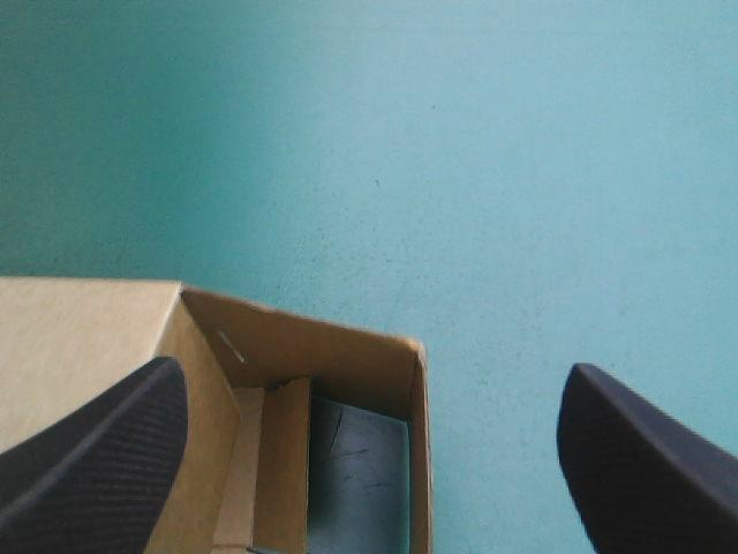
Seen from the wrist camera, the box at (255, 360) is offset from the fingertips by 7.1 cm left.
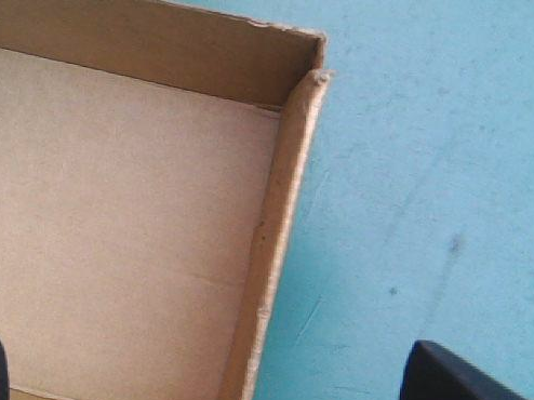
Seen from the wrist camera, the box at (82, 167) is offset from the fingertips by 6.4 cm left.
